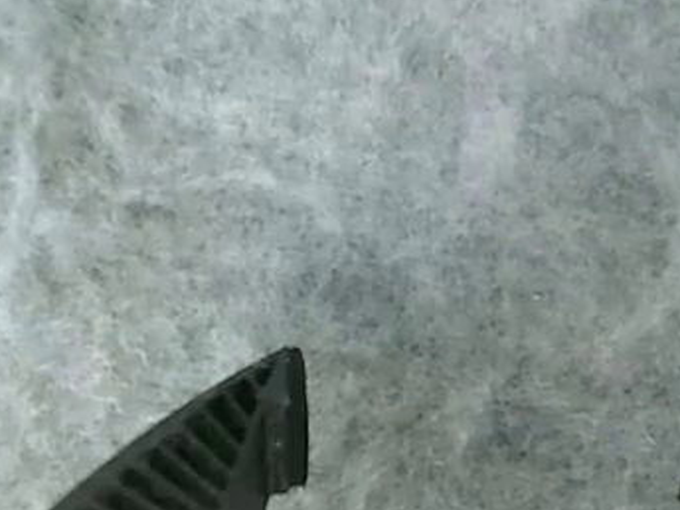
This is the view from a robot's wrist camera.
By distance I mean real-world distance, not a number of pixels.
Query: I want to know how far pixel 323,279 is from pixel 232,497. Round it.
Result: ~5 centimetres
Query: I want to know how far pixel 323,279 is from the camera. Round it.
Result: ~14 centimetres
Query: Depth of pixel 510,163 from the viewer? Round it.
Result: ~14 centimetres
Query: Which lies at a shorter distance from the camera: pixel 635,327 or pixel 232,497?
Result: pixel 232,497
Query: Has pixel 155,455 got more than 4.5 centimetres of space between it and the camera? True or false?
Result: true
